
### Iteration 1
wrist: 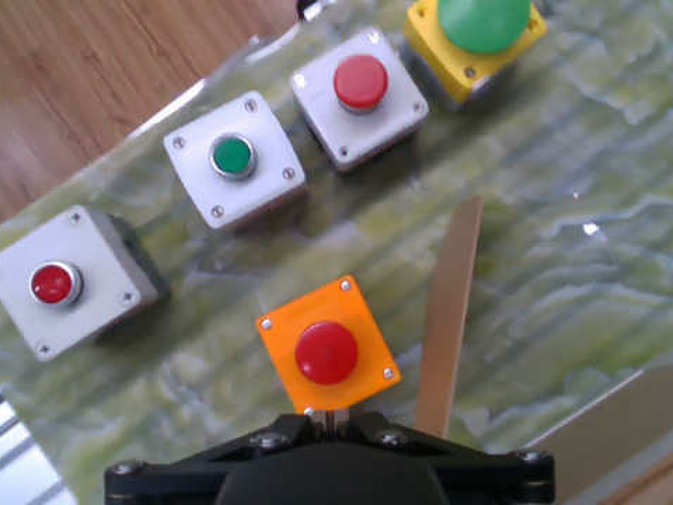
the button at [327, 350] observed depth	15.4 inches

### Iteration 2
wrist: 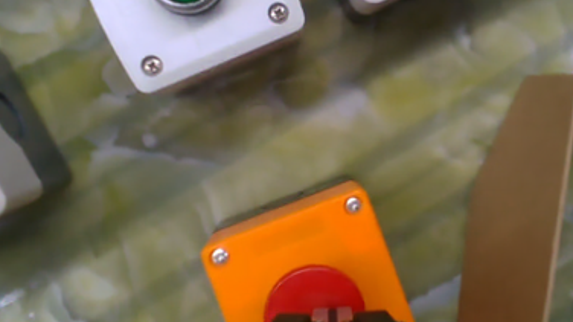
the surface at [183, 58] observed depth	10.5 inches
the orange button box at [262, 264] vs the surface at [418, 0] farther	the surface at [418, 0]

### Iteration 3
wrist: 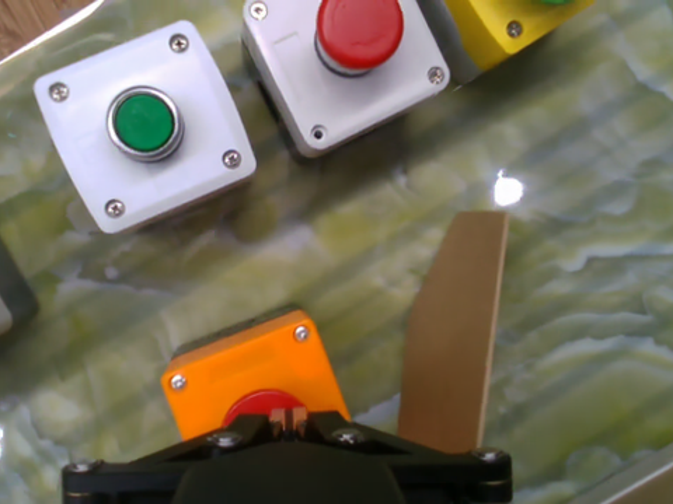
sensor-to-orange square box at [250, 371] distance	10.9 inches

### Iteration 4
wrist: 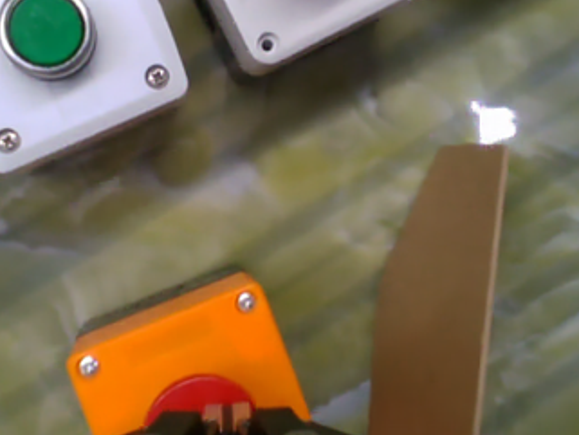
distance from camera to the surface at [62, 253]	13.1 inches
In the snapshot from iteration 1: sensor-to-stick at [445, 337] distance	15.6 inches
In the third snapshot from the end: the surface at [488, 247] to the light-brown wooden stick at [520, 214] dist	1.0 inches
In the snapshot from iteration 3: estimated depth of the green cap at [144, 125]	9.6 inches
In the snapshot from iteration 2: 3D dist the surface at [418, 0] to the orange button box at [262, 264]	6.0 inches
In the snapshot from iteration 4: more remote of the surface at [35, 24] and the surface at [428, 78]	the surface at [428, 78]
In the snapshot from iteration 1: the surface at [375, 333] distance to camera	16.3 inches
